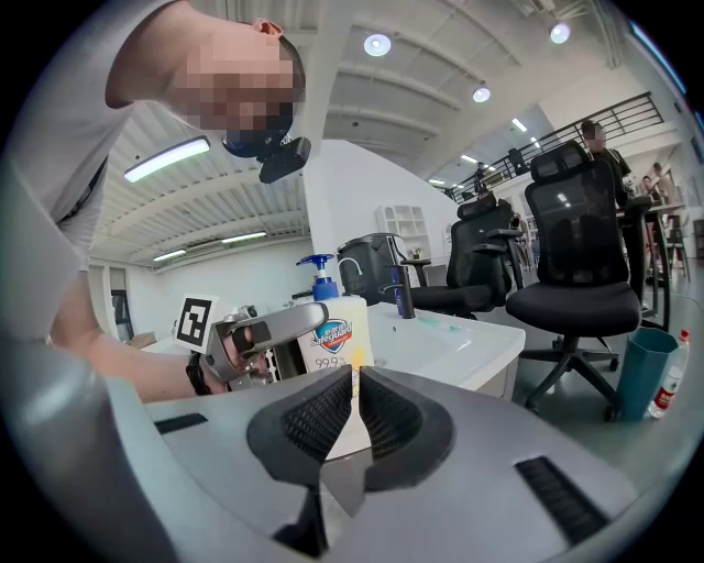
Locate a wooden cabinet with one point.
Not in this picture

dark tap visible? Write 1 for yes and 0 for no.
1

